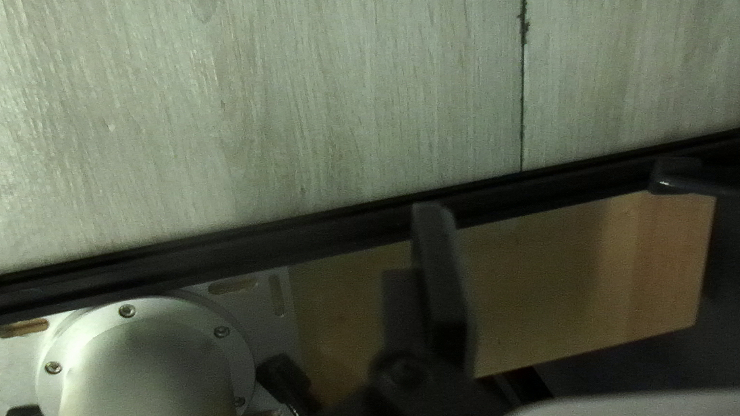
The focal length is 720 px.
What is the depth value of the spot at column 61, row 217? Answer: 38.0 centimeters
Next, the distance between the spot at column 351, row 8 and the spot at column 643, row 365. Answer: 45.0 centimeters
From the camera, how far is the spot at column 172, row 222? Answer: 39.6 centimeters
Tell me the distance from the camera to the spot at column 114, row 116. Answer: 36.3 centimeters
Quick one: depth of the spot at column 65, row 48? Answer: 34.4 centimeters
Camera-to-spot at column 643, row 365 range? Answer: 64.9 centimeters
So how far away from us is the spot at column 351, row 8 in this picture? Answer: 36.7 centimeters
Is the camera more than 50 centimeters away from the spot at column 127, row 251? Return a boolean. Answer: False
